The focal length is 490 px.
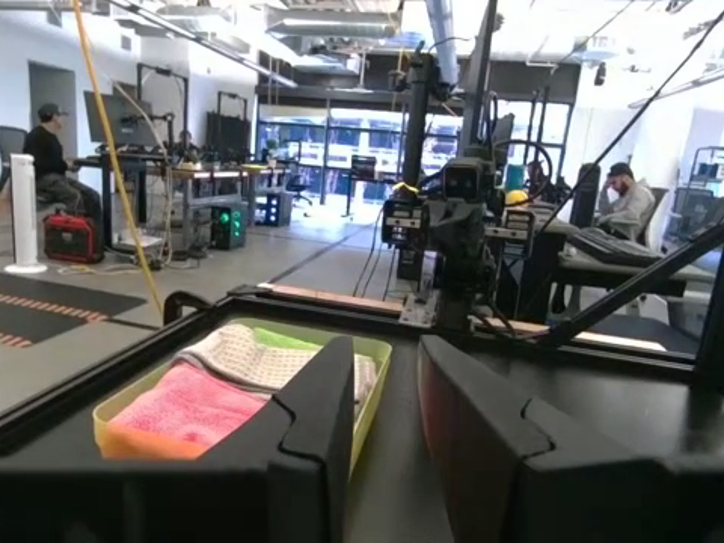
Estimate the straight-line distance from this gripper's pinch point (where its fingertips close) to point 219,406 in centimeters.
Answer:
30.3

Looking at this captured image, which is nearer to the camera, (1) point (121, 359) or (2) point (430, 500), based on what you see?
(2) point (430, 500)

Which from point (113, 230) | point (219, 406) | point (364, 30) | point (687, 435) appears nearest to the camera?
point (219, 406)

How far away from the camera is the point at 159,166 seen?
4.117 metres

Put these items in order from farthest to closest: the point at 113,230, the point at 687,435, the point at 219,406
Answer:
the point at 113,230
the point at 687,435
the point at 219,406

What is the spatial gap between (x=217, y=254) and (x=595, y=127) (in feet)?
12.686

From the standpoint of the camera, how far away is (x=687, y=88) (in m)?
4.497

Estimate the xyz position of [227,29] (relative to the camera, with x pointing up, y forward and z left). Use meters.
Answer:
(2.541, 5.064, 1.420)

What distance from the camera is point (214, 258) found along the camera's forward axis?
4.253m

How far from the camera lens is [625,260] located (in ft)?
3.493

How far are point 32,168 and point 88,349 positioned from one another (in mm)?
1876

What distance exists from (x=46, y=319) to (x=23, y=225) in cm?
121.1

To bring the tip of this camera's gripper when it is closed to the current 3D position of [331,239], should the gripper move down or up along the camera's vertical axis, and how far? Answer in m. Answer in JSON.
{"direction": "up", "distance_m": 0.362}

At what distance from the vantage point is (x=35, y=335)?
2.482m

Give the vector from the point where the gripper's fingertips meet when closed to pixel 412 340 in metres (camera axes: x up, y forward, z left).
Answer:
(-0.081, 0.616, -0.068)

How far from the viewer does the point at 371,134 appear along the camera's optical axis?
5.332 m

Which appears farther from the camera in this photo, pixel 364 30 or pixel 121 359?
pixel 364 30

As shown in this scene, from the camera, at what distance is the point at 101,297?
3.133 meters

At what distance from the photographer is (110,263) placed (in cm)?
388.5

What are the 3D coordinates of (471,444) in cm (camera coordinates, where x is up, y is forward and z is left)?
(-2.6, 7.4, -1.7)

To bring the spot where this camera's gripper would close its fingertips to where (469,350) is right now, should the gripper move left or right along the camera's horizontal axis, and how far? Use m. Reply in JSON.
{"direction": "right", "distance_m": 0.148}

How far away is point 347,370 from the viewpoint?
86 millimetres

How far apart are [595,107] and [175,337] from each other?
5.227m

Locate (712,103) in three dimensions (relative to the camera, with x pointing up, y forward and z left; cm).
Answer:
(155.9, 461.9, -324.6)

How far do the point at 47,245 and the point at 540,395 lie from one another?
13.746 ft

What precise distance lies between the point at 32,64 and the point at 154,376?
6.539 meters
